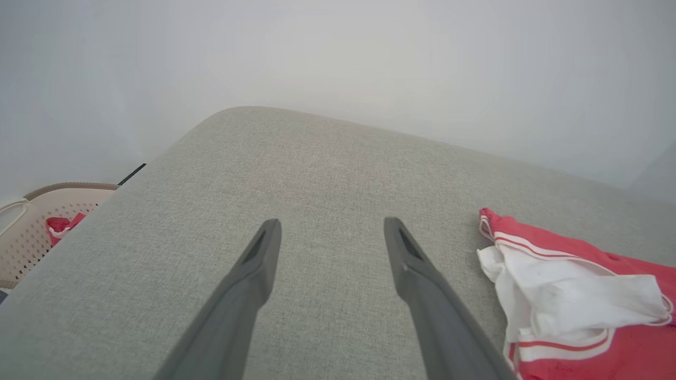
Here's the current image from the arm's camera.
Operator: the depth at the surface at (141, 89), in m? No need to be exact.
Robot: 0.65 m
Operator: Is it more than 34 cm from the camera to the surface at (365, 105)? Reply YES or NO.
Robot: YES
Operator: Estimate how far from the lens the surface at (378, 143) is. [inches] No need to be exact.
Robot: 16 in
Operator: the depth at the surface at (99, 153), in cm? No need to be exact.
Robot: 65 cm
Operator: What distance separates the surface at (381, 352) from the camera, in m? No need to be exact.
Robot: 0.19 m
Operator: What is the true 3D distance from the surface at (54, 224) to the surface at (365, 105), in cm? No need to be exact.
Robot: 72 cm
